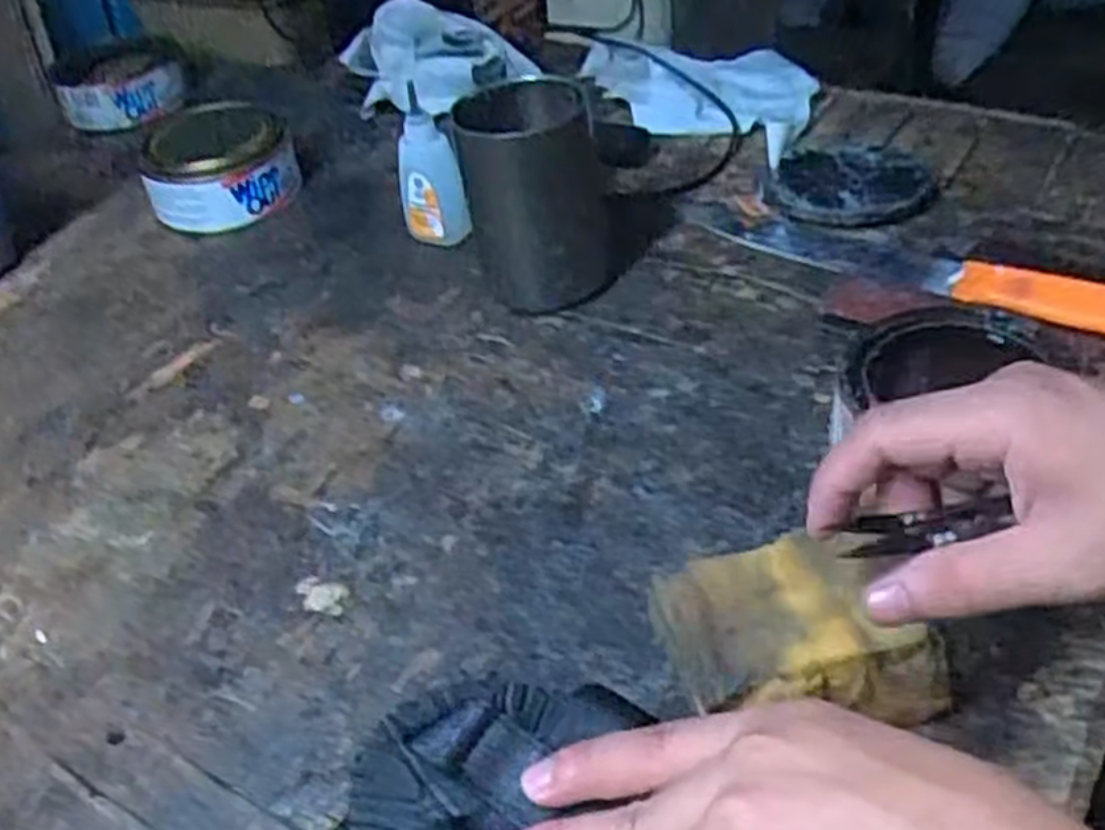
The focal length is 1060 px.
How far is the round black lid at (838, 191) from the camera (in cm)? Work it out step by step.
Edges: (761, 186), (937, 186)
True size ≈ 10.7 cm
Size in the image = 937 - 761 = 176 px
Depth = focal length × true size / size in the image = 1060 × 10.7 / 176 = 64.4 cm
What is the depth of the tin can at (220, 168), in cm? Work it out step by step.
Edges: (139, 168), (299, 168)
True size ≈ 10.8 cm
Size in the image = 299 - 139 = 160 px
Depth = focal length × true size / size in the image = 1060 × 10.8 / 160 = 71.5 cm
